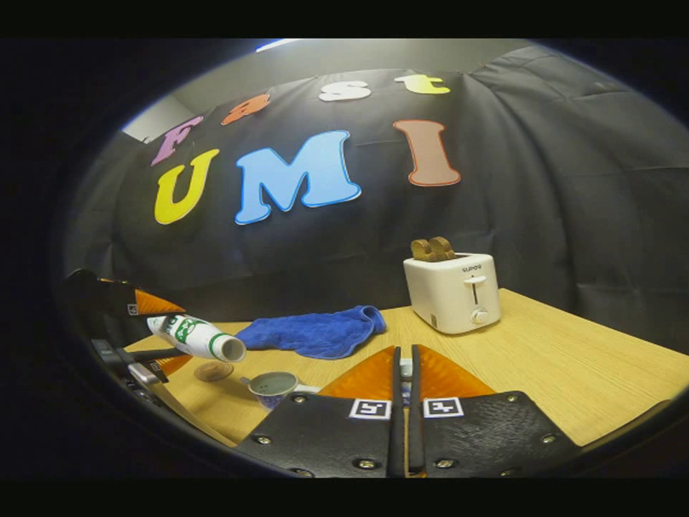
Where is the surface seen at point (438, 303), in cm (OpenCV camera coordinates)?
(14.4, 7.8, 30.7)

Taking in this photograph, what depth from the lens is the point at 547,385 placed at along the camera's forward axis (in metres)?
0.10

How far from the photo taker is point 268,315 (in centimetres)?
57.1

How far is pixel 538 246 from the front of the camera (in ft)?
1.36

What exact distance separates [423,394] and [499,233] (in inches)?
21.61

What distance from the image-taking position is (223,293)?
0.58 m

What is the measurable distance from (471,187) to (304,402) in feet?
1.91

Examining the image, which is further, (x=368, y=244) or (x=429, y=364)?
(x=368, y=244)

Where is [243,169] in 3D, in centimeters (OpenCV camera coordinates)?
(-30.8, -29.2, 51.1)

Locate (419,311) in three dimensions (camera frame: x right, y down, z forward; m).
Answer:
(0.149, 0.120, 0.409)

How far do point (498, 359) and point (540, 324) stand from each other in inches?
5.15

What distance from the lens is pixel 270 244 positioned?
1.751 feet

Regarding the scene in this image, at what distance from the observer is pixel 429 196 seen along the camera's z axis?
47.7 cm

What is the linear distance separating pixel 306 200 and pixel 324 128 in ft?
0.80

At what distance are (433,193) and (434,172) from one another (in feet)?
0.21

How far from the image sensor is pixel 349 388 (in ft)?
0.27

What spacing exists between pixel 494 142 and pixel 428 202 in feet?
1.08

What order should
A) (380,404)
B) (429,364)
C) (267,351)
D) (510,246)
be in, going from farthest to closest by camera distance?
(510,246)
(267,351)
(429,364)
(380,404)

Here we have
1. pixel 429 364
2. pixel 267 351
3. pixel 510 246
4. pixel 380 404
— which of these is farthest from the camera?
pixel 510 246

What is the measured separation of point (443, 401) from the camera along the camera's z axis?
56 millimetres

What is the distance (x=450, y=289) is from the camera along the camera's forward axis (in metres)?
0.30

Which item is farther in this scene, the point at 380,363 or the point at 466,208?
the point at 466,208
